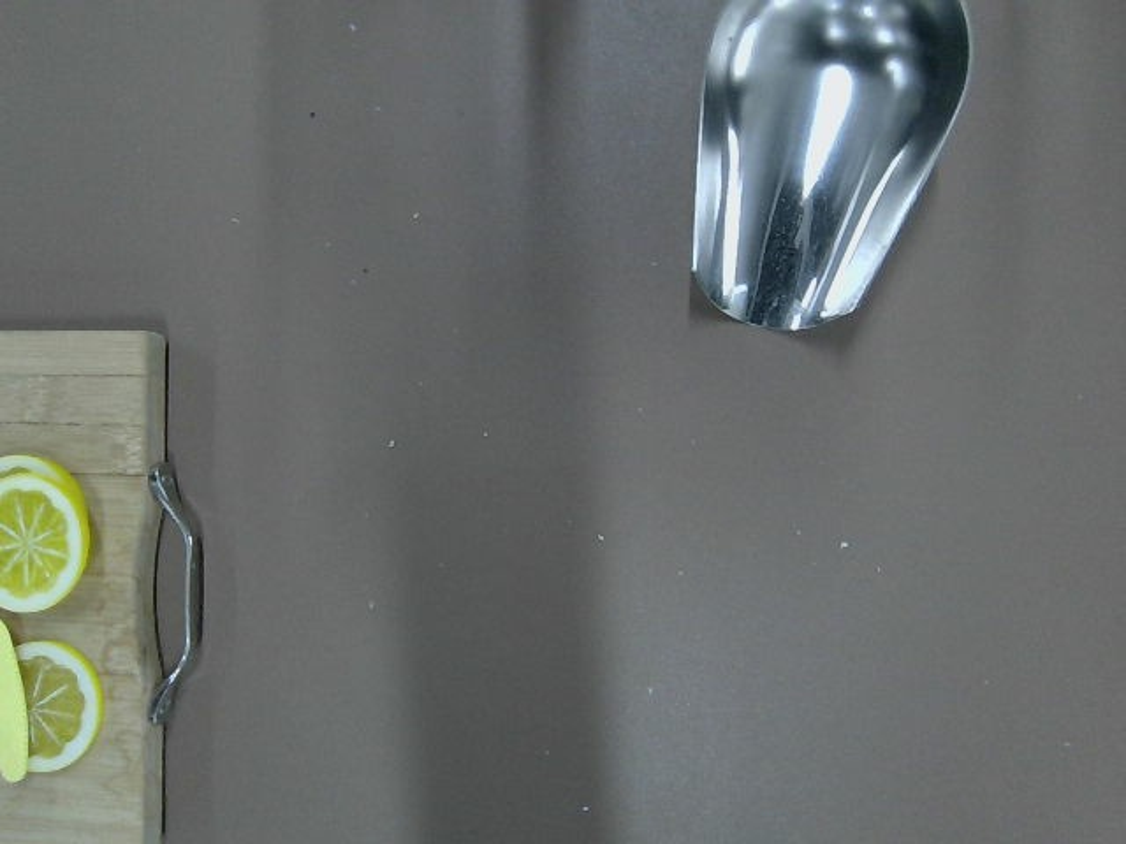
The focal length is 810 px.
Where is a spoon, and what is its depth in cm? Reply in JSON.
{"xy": [831, 104], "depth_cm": 32.2}
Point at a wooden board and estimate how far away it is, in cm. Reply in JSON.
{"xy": [80, 391], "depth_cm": 36.7}
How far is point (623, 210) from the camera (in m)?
0.357
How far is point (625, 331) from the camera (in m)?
0.357
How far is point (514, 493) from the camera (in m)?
0.362
